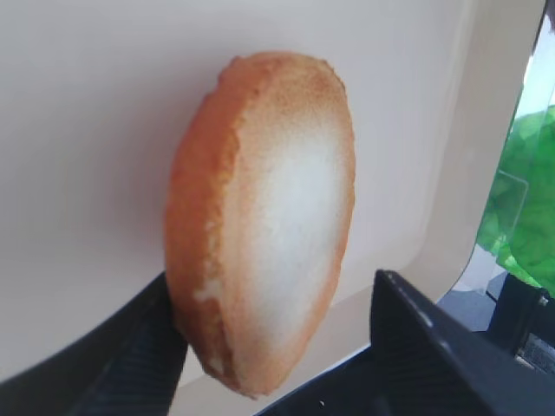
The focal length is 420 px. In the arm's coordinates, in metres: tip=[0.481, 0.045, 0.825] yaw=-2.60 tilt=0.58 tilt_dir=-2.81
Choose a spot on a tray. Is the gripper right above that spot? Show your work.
Tray: at (86, 129)
Spot straight below the gripper: (282, 286)
Error right in the image: about -0.036 m
Error up in the image: about 0.041 m
Image right, in the arm's axes = (cos(yaw), sin(yaw)) = (cos(-2.60), sin(-2.60)) = (-0.857, -0.516)
Image up, in the arm's axes = (-sin(yaw), cos(yaw)) = (0.516, -0.857)
Move = error right * image right + error up * image up = -0.036 * (-0.857, -0.516) + 0.041 * (0.516, -0.857) = (0.052, -0.017) m
Target = tip + move = (0.481, 0.045) + (0.052, -0.017) = (0.533, 0.028) m
Distance to move = sqrt(0.052^2 + (-0.017)^2) = 0.055 m
Lined up (within 0.02 m)? 0.055 >= 0.02, so no
